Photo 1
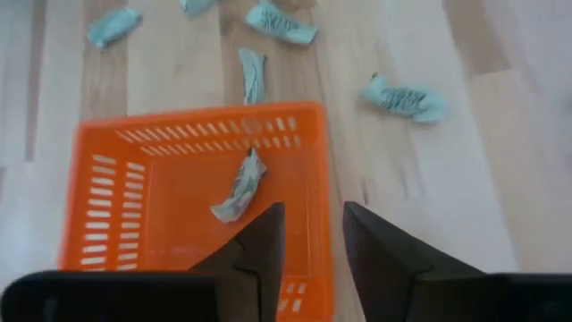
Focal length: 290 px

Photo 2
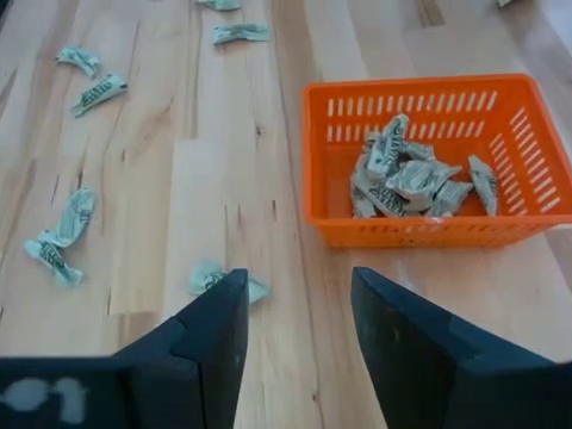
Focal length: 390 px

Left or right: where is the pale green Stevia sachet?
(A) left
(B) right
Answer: A
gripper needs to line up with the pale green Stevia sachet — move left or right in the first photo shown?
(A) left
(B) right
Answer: A
